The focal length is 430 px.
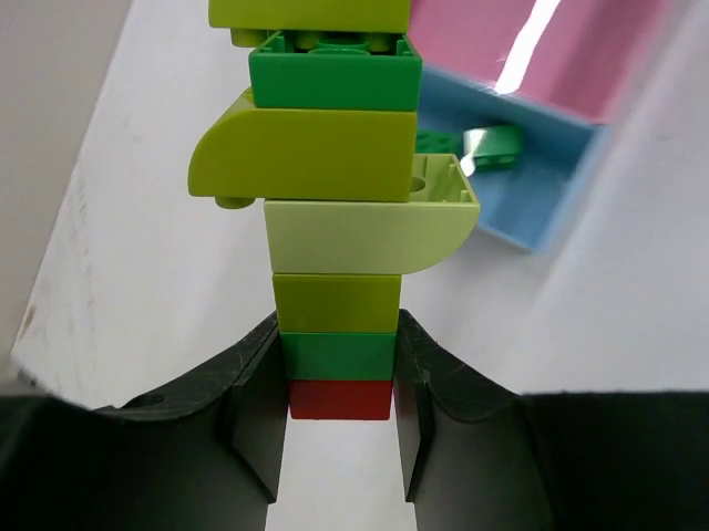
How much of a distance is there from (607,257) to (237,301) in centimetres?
29.3

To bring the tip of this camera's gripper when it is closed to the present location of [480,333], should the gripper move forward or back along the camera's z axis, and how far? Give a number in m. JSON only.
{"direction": "forward", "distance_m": 0.167}

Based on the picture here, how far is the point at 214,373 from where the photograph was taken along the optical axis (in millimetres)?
90

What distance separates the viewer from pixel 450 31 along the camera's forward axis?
31.6cm

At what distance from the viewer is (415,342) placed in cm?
10.9

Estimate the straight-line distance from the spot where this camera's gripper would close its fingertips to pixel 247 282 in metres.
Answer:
0.25

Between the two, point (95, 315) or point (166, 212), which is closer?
point (166, 212)

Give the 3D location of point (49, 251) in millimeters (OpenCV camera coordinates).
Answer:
(-333, -22, 463)

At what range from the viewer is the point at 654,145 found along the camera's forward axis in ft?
0.91

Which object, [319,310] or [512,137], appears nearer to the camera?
[319,310]

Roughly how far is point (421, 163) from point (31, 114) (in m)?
0.43

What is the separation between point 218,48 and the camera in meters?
0.39

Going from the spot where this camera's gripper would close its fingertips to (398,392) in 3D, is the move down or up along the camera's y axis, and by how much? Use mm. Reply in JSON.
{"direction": "down", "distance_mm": 18}

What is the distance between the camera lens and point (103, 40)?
41.3cm

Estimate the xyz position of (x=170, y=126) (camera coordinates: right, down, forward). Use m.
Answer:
(-0.177, -0.137, 0.407)

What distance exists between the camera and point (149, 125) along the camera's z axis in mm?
415

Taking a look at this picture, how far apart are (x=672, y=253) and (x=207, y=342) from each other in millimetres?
369

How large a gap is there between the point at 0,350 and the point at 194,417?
1.833 ft

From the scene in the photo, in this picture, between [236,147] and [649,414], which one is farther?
[236,147]

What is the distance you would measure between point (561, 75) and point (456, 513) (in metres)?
0.31

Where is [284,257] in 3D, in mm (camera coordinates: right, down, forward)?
(-18, -3, 103)

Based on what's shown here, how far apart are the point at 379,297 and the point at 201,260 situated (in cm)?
32.4

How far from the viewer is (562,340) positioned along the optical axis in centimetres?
29.8

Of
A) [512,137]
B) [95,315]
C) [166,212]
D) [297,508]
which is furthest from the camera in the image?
[95,315]

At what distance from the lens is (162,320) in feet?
1.36

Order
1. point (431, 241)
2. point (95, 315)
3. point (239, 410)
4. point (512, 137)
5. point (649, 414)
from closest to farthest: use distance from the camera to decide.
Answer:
point (649, 414) → point (239, 410) → point (431, 241) → point (512, 137) → point (95, 315)

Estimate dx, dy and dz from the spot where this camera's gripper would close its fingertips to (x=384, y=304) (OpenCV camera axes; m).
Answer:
(0.013, -0.008, -0.037)
